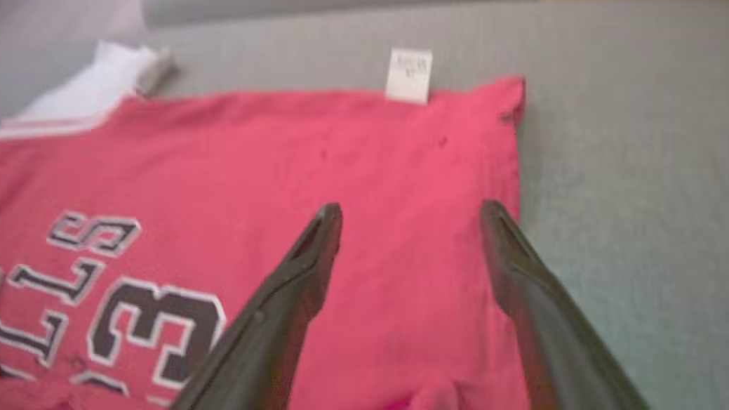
Q1. In the real world, how wide is the white label seen at (410, 61)?
A1. 0.025 m

Q2. How far are the white label seen at (410, 61) and the garment seen at (135, 212) from each other?
A: 0.192 m B: 0.345 m
A2. A

